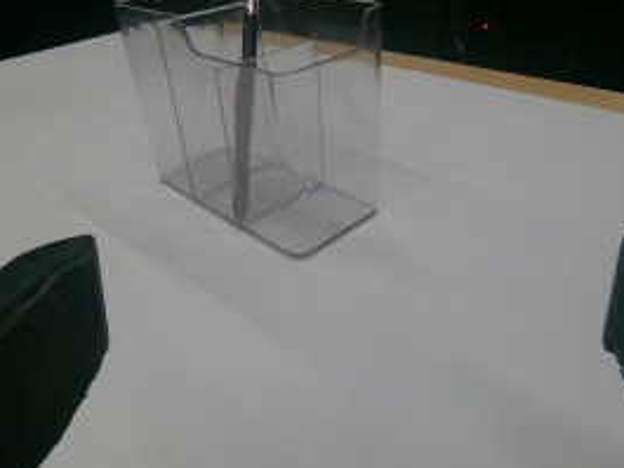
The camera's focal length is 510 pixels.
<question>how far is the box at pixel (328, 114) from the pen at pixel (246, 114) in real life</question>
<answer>About 34mm apart.</answer>
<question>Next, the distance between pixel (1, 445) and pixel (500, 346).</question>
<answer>roughly 163mm</answer>
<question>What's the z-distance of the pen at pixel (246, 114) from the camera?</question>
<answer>Close to 207mm.</answer>
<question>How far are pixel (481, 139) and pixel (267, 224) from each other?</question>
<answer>Looks like 167mm.</answer>
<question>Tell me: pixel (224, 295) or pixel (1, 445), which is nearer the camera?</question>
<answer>It looks like pixel (1, 445) is nearer.</answer>
